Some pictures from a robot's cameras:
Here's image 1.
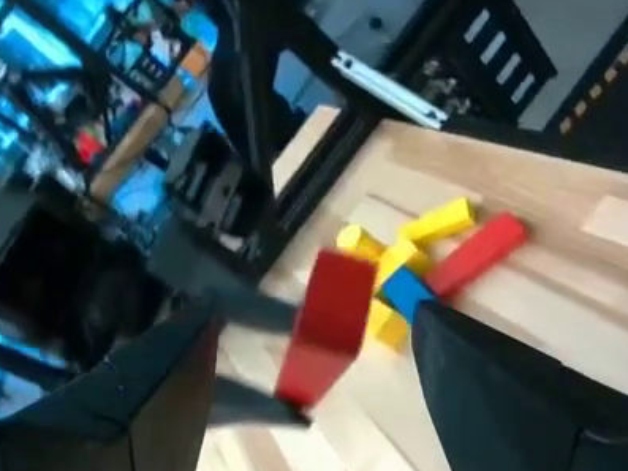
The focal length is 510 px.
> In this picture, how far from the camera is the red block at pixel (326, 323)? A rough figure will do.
~0.12 meters.
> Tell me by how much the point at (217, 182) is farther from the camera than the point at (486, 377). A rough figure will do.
~0.17 meters.
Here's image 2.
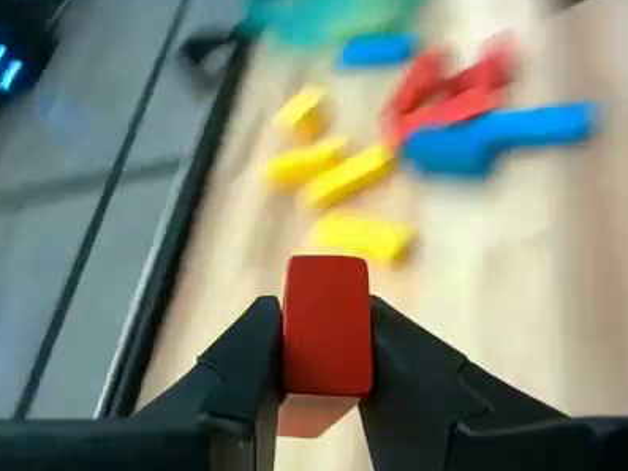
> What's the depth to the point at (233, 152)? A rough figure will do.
~0.55 meters.
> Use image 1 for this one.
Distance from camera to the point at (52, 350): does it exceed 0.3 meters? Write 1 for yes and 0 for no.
0
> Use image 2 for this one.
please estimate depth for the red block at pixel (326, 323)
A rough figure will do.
~0.09 meters.
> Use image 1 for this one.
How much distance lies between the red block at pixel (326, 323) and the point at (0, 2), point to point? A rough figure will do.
~3.67 meters.
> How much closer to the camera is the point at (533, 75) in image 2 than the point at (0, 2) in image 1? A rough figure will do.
2.49 meters.
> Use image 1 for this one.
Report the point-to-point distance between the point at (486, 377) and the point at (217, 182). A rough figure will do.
~0.19 meters.
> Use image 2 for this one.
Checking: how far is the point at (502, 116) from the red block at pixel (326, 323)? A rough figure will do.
~0.36 meters.
